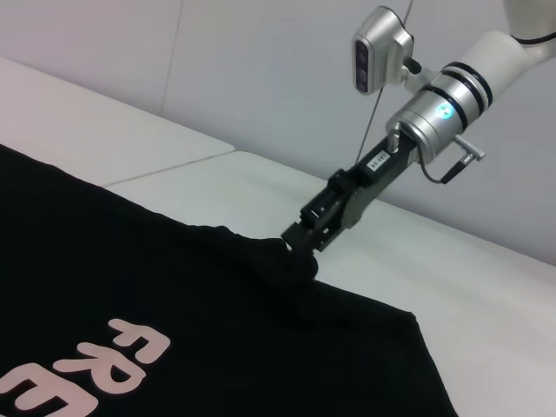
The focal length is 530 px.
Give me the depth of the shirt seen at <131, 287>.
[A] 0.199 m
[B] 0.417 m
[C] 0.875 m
B

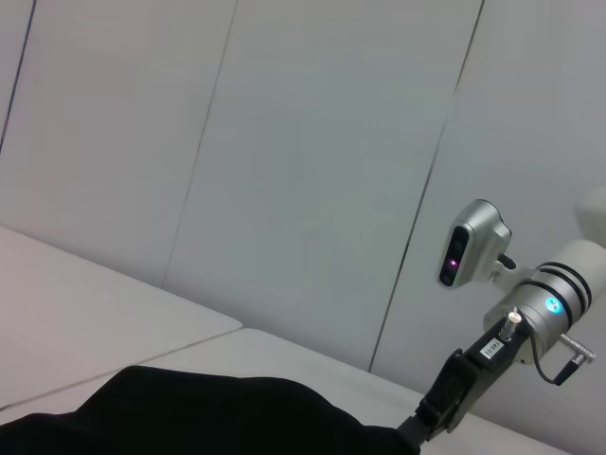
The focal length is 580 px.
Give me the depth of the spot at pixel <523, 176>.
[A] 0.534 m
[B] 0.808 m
B

